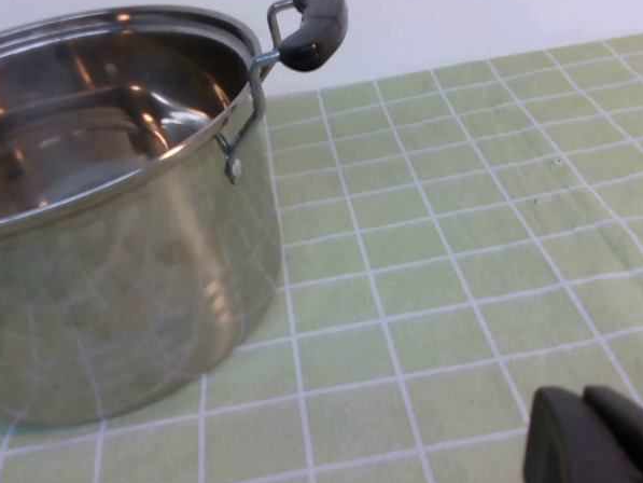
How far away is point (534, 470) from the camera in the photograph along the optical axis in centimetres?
11.1

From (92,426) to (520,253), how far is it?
0.858 ft

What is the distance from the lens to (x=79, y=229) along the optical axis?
0.829ft

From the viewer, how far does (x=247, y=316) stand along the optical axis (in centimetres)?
35.8

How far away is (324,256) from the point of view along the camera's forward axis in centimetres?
41.4

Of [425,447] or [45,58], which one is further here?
[45,58]

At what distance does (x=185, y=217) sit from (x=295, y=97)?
322 millimetres

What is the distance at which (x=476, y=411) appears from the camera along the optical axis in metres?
0.316

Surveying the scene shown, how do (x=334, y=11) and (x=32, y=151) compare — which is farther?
(x=32, y=151)

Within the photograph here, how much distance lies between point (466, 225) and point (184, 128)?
7.53 inches

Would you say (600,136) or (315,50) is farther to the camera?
(600,136)

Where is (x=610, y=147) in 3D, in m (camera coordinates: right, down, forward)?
(0.208, -0.068, 0.478)

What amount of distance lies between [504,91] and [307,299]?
283 millimetres

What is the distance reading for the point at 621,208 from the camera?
0.424 metres

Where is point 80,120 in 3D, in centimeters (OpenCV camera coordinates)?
(-15.3, -7.7, 41.7)

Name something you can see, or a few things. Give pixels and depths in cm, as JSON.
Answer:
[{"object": "pot", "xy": [103, 202], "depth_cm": 25.2}]

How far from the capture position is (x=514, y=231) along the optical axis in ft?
1.367

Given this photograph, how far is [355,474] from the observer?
0.971 ft
